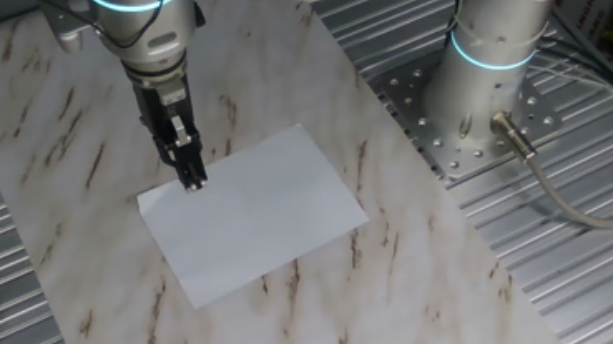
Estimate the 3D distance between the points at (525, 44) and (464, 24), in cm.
8.9
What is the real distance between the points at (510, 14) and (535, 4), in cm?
3.2
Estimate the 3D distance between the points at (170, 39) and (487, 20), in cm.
48.2
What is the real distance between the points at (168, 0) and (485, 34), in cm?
51.0
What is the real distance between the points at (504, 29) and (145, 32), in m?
0.53
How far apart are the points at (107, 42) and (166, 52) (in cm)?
5.9
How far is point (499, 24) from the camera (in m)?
1.02
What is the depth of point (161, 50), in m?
0.74
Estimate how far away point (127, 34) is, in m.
0.71
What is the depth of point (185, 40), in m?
0.75
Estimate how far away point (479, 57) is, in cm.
107.8
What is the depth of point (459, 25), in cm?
107.4
